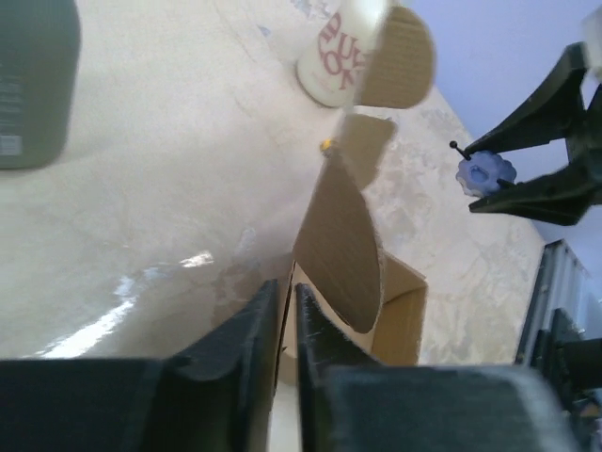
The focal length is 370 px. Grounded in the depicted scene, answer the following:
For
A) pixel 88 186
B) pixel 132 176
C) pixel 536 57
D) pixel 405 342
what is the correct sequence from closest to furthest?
pixel 88 186, pixel 132 176, pixel 405 342, pixel 536 57

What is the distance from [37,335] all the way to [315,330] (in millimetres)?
195

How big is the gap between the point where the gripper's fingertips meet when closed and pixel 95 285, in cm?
15.2

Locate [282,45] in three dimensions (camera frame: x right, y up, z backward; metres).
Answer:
(-0.030, 0.225, -0.447)

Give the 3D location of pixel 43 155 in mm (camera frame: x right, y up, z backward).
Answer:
(-167, 46, -230)

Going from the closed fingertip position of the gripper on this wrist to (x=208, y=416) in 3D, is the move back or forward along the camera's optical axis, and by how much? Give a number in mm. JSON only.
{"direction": "back", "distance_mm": 99}

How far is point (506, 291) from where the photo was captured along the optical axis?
534 mm

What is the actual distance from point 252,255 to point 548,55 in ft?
2.028

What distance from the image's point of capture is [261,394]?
0.100 meters

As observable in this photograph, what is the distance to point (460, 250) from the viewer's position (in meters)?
0.502

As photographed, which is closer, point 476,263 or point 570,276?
point 476,263

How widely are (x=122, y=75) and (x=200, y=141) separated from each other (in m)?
0.081

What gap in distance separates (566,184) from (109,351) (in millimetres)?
315

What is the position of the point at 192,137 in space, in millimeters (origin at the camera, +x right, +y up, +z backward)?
(-100, 79, -319)

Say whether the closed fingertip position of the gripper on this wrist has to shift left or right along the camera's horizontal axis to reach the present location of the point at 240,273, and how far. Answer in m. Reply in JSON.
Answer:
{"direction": "left", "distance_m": 0.045}

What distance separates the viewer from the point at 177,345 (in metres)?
0.246

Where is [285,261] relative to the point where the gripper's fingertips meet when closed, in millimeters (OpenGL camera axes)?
(-11, -4, -177)

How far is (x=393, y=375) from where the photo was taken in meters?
0.032

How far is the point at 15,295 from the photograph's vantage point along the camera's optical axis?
207mm

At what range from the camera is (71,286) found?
224 millimetres

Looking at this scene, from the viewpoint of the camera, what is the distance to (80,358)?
213 millimetres

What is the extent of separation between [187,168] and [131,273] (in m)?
0.101

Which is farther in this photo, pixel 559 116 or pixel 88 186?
pixel 559 116

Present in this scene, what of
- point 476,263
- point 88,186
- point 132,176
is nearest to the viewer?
point 88,186

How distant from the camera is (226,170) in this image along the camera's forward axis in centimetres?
32.6

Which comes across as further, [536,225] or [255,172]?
[536,225]

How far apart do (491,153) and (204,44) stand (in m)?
0.296
